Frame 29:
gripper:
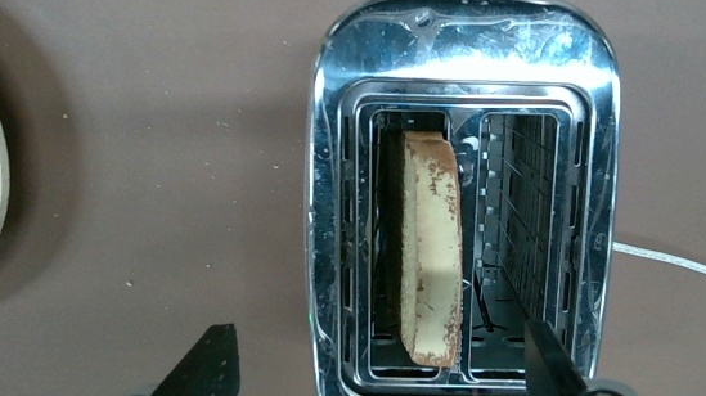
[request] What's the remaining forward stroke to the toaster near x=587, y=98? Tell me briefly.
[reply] 7.9 centimetres in the pointing direction.
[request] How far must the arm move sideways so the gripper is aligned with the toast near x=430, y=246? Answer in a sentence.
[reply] It's 1.7 centimetres to the right.
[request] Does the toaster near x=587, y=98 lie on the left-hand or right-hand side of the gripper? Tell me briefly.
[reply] Right!
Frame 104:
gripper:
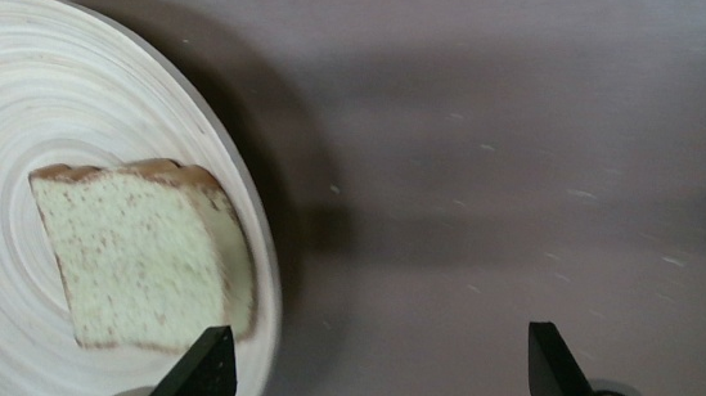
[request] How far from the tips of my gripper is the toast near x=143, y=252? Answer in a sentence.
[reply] The fingertips are 17.9 centimetres from the toast near x=143, y=252.
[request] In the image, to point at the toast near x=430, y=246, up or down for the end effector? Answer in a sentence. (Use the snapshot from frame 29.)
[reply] Head up to aim at the toast near x=430, y=246.
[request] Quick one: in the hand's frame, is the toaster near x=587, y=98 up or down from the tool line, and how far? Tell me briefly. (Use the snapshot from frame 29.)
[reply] A correction of 7.6 centimetres up.
